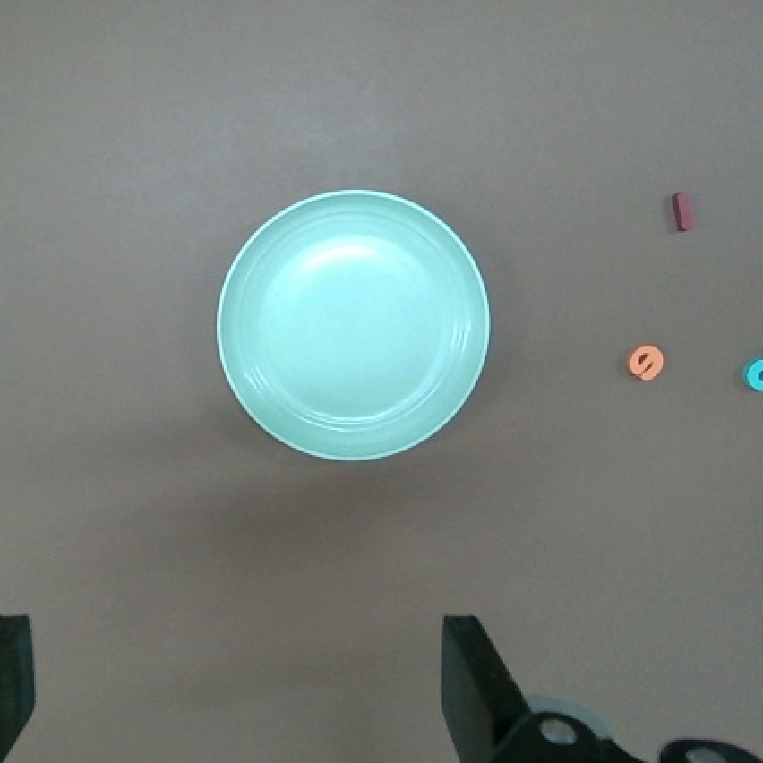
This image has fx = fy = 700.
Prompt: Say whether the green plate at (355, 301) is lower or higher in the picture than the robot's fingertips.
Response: higher

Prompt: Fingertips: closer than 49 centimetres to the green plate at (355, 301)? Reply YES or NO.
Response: YES

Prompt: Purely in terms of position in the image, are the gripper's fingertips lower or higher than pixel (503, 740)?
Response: higher

